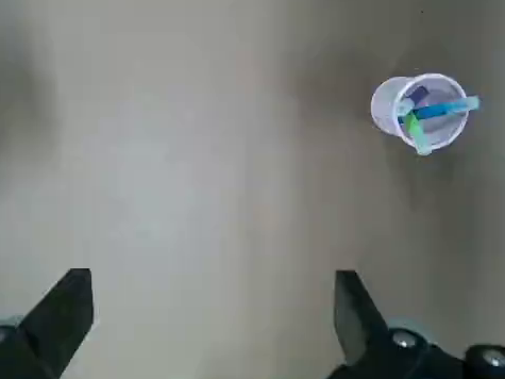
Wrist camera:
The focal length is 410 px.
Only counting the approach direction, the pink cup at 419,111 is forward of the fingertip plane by 37.8 centimetres.
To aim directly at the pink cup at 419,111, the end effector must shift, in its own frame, up.
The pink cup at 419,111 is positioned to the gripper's right.
